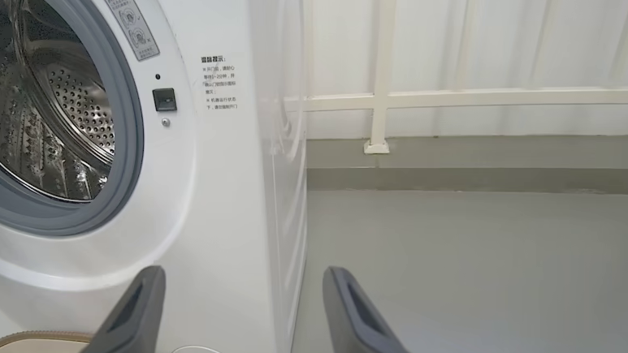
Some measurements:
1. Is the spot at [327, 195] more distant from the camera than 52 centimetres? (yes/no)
Yes
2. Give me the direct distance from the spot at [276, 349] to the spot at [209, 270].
14.5 centimetres
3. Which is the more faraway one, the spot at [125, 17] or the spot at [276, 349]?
The spot at [276, 349]
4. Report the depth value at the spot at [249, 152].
38.1 centimetres
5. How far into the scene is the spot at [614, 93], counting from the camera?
114.4 centimetres
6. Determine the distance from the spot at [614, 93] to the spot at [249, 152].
111.3 centimetres
